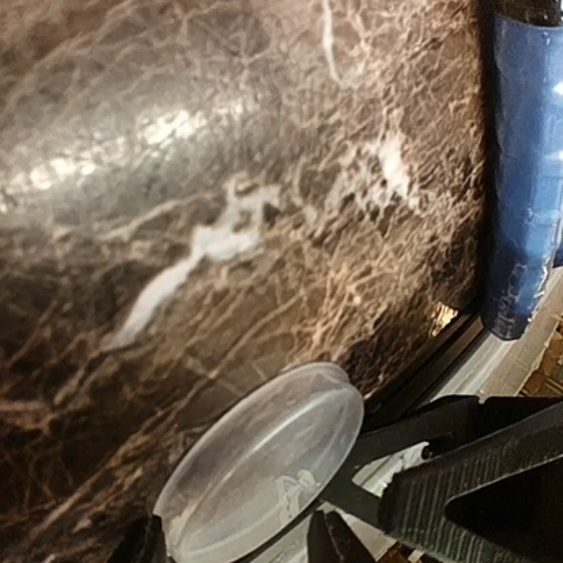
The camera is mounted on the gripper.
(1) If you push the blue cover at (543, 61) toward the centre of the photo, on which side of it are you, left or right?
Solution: Right
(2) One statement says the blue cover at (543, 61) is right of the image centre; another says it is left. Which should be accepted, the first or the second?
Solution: The first
